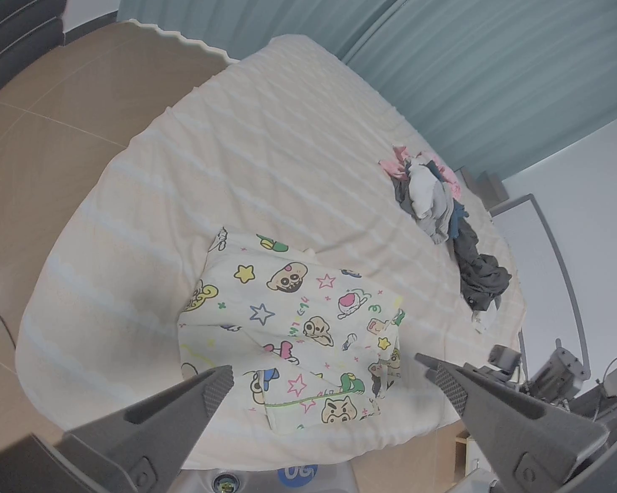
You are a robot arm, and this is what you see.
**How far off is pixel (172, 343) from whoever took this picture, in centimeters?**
Maybe 19.5 centimeters.

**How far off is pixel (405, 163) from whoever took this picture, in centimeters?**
Maybe 67.8 centimeters.

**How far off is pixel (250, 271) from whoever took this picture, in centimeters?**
Maybe 24.7 centimeters.

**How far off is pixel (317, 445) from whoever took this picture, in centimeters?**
Maybe 22.6 centimeters.

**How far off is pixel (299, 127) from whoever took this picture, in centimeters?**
Maybe 48.5 centimeters.

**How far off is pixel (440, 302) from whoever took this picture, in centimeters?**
Maybe 52.3 centimeters.

